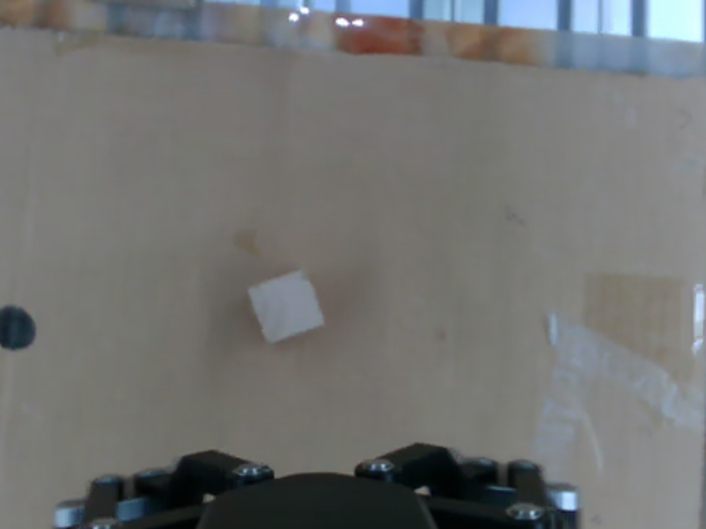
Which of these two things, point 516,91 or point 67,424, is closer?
point 67,424

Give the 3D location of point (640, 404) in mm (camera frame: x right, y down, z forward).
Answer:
(142, 69, 371)

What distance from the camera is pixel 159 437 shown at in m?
0.36

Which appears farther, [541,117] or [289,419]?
[541,117]

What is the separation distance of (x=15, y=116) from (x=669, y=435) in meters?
0.37

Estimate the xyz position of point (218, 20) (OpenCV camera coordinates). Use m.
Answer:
(-0.071, -0.128, 0.384)

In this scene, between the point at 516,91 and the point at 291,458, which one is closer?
the point at 291,458

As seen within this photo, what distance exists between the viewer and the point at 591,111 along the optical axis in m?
0.39

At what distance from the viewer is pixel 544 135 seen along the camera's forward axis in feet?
1.26

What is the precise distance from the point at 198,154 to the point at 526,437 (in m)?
0.22

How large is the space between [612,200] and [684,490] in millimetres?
148

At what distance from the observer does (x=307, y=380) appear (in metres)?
0.36

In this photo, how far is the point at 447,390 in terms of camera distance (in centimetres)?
36.6

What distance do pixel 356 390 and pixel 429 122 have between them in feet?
0.47

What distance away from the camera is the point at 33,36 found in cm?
37.8

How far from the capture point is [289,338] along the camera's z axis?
0.36 m

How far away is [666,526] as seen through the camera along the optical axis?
366 mm

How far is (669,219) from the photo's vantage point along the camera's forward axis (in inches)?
15.03

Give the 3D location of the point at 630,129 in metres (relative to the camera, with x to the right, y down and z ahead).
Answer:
(0.144, -0.070, 0.389)

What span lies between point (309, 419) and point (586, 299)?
0.497 feet

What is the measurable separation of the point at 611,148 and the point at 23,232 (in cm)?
30.3
